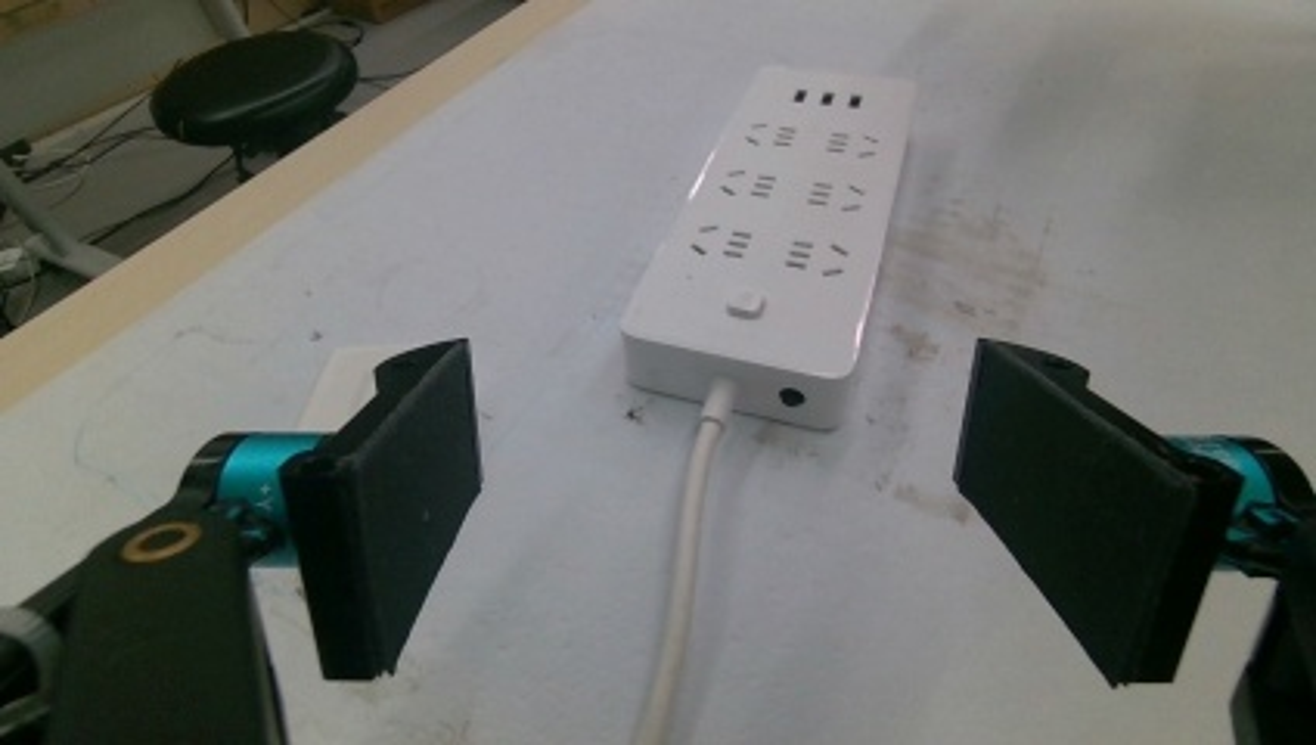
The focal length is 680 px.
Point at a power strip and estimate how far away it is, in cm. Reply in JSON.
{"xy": [752, 299], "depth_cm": 24.9}
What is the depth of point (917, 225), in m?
0.32
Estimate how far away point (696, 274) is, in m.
0.26
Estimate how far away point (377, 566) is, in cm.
7.3
